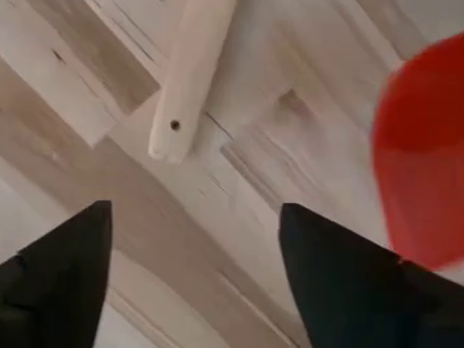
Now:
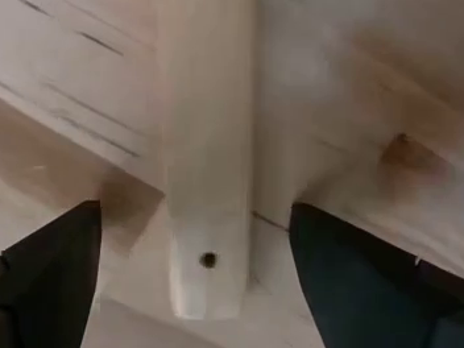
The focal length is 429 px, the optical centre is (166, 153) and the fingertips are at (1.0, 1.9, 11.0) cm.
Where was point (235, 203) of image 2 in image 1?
[197, 98]
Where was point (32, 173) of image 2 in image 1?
[89, 51]
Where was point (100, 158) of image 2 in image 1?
[133, 56]
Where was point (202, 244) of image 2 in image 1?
[174, 114]
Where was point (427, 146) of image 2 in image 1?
[302, 99]
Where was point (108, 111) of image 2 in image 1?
[146, 31]
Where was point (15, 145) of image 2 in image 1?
[87, 33]
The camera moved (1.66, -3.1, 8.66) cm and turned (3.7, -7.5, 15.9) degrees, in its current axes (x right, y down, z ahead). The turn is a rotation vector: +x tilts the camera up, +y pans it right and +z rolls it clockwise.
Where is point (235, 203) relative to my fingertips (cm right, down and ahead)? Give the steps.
Match in image 1: (197, 98)
Lens distortion: small
Corrected for the turn = (197, 98) rotated by (-3.7, 7.5, -15.9) degrees = (240, 111)
Shift in y = 111 - 203 = -92 px
Pixels from centre = 111 - 153 = -42 px
Depth = (focal length × move down - pixels from centre × move ahead) / shift = (429 × (-3.1) - (-42) × 8.66) / (-92) = (-1329.9 - (-363.72)) / (-92) = -966.18 / (-92) = 10.5 cm
Right of the camera = (x - centre x) × depth / focal length = (235 - 166) × 10.5 / 429 = 1.7 cm
Down from the camera = (y - centre y) × depth / focal length = (203 - 153) × 10.5 / 429 = 1.2 cm
From the fingertips = (right, down, depth) - fingertips = (1.7, 1.2, 10.5) - (1.0, 1.9, 11.0) = (0.7, -0.7, -0.5) cm
Between the fingers? yes
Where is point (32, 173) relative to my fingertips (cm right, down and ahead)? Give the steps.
Match in image 1: (89, 51)
Lens distortion: small
Corrected for the turn = (89, 51) rotated by (-3.7, 7.5, -15.9) degrees = (125, 98)
Shift in x = 125 - 32 = 93 px
Pixels from centre = 125 - 166 = -41 px
Depth = (focal length × move right - pixels from centre × move ahead) / shift = (429 × 1.66 - (-41) × 8.66) / 93 = (712.14 - (-355.06)) / 93 = 1067.2 / 93 = 11.5 cm
Right of the camera = (x - centre x) × depth / focal length = (32 - 166) × 11.5 / 429 = -3.6 cm
Down from the camera = (y - centre y) × depth / focal length = (173 - 153) × 11.5 / 429 = 0.5 cm
From the fingertips = (right, down, depth) - fingertips = (-3.6, 0.5, 11.5) - (1.0, 1.9, 11.0) = (-4.6, -1.4, 0.5) cm
Between the fingers? maybe
